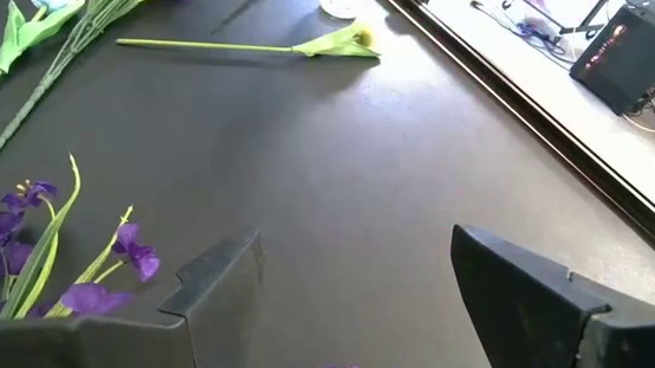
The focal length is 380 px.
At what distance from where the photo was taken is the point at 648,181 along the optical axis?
2.088 metres

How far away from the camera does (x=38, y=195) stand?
22.2 centimetres

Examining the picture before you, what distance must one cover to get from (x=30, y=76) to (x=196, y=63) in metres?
0.140

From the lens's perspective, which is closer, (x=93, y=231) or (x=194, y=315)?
(x=194, y=315)

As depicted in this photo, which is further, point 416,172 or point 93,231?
point 416,172

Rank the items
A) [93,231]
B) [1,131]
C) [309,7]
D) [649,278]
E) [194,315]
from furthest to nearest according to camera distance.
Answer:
[309,7] → [649,278] → [1,131] → [93,231] → [194,315]

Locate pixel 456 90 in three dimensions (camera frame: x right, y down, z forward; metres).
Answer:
(0.162, -0.117, 0.477)

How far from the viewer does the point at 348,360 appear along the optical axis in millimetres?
240

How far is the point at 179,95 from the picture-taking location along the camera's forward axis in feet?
1.155

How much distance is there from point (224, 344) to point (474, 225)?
304 millimetres

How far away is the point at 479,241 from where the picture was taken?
91 mm

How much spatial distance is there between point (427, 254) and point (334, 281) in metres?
0.083

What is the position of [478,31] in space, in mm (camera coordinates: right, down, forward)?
(1133, -1147, 2842)

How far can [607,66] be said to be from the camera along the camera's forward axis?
2570mm

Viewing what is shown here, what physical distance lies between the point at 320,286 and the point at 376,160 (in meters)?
0.141

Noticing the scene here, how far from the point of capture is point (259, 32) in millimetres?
452

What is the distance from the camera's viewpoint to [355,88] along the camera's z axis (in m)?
0.427

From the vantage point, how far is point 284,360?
0.231 metres

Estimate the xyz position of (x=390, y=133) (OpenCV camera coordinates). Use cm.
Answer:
(6.5, -5.2, 39.1)

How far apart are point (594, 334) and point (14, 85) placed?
40.5cm

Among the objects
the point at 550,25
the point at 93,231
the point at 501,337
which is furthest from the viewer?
the point at 550,25

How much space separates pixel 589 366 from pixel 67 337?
70 mm

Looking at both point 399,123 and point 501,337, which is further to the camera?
point 399,123
